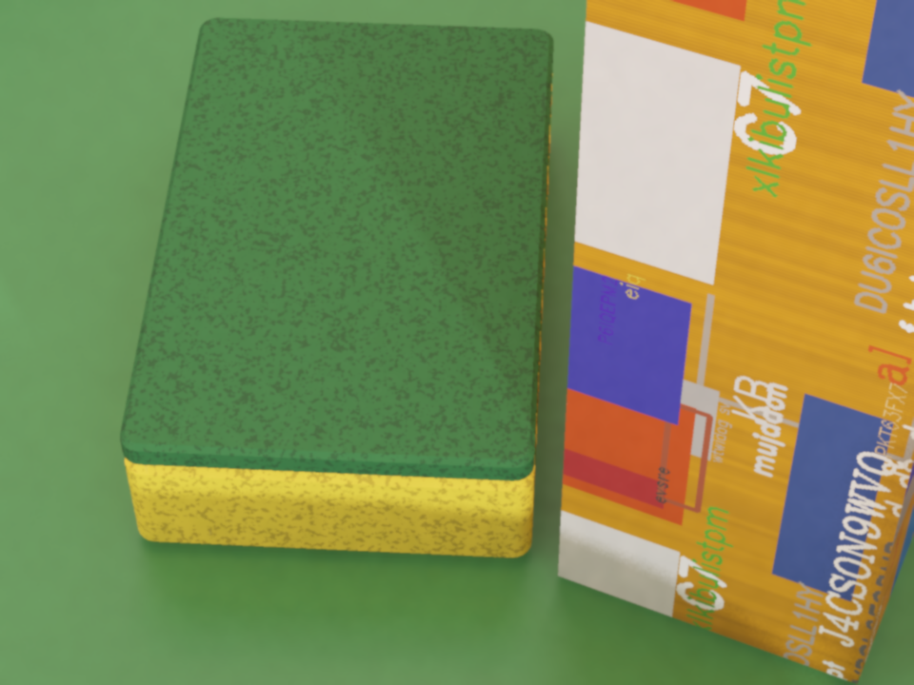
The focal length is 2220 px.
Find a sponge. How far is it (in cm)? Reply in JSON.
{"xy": [347, 292], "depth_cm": 41.4}
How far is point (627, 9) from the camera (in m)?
0.299
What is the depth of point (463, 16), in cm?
50.8
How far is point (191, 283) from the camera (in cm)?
41.5
